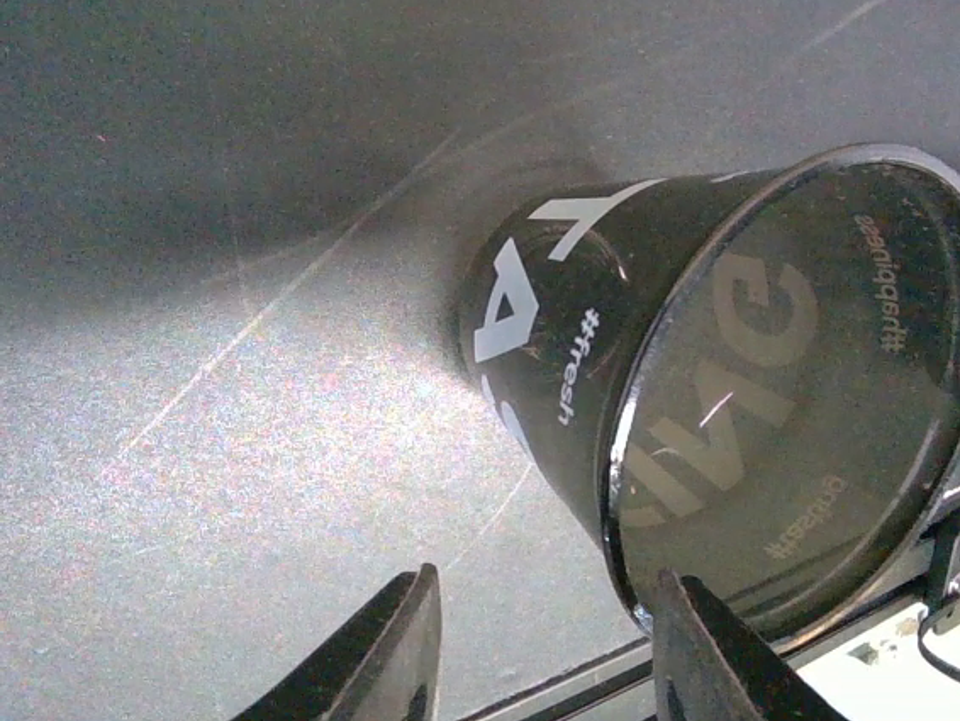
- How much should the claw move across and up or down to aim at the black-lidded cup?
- 45 mm right and 5 mm up
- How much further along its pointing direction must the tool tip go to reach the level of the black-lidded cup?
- 75 mm
